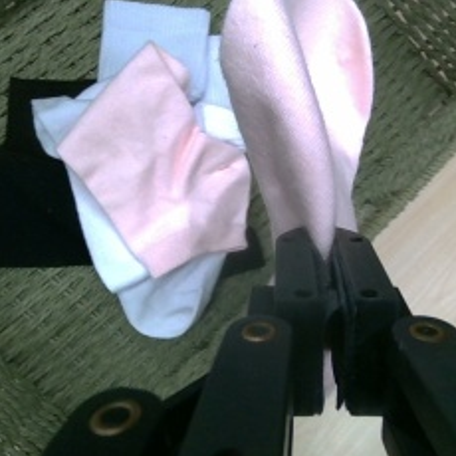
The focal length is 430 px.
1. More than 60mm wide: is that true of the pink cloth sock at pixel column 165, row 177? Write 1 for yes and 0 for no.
1
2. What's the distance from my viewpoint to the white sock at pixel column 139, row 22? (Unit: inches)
11.3in
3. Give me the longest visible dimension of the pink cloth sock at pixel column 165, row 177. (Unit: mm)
116mm
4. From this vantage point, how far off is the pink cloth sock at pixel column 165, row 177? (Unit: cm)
25.7cm
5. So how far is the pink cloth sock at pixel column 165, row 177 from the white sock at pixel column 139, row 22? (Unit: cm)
11.4cm
